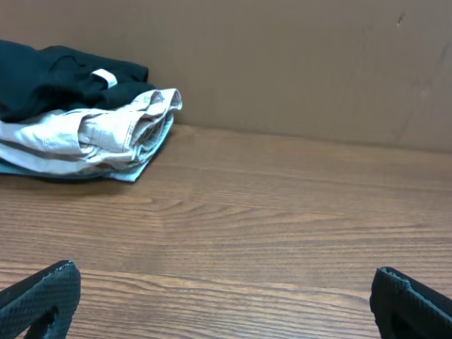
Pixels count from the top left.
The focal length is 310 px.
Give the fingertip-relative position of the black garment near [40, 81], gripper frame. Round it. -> left: 9 inches, up: 0 inches, forward: 12 inches
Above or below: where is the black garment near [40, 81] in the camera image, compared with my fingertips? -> above
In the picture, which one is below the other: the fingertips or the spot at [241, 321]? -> the spot at [241, 321]
